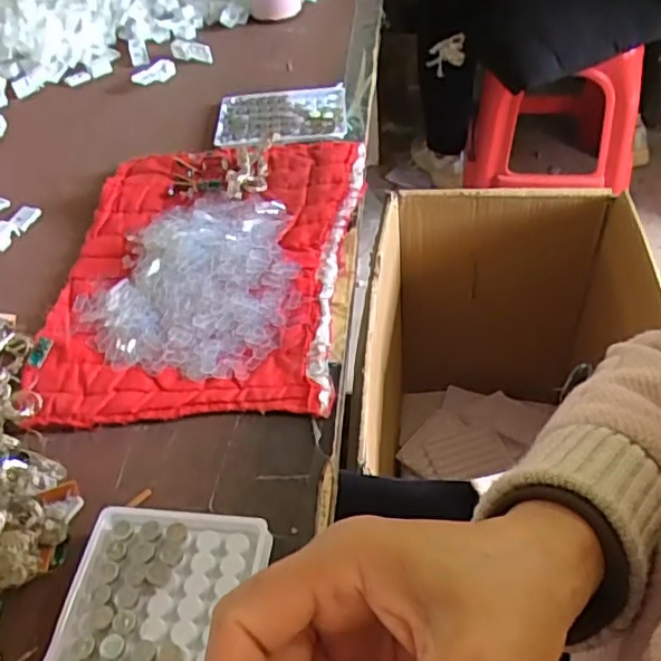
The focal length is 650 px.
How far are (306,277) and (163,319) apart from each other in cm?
11.0

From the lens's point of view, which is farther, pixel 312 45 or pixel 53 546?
pixel 312 45

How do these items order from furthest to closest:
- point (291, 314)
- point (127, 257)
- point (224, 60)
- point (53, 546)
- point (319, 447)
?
1. point (224, 60)
2. point (127, 257)
3. point (291, 314)
4. point (319, 447)
5. point (53, 546)

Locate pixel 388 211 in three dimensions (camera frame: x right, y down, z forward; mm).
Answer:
(79, -163, 885)

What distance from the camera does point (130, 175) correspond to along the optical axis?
1.955 feet

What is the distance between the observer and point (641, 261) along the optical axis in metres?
0.937

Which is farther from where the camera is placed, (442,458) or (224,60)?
(442,458)

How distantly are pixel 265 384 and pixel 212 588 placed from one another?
14.0 cm

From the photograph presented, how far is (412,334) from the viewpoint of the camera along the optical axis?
111.7 cm

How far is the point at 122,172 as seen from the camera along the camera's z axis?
23.55 inches

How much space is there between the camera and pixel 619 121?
1.375 metres

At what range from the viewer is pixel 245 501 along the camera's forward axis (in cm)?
38.0

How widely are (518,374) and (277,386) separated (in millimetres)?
823

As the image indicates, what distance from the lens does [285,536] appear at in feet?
1.178

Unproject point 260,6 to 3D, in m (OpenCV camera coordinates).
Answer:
(-0.094, -0.438, 0.872)

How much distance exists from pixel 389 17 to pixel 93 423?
6.513ft

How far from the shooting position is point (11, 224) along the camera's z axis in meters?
0.574

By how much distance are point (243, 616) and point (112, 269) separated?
38.4 cm

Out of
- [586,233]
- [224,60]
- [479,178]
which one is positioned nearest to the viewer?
[224,60]

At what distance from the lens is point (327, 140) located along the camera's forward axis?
618 mm

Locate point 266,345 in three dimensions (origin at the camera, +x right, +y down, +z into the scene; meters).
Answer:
(-0.045, 0.011, 0.451)

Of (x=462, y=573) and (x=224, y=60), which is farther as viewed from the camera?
(x=224, y=60)

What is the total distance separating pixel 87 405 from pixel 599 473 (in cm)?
31.8
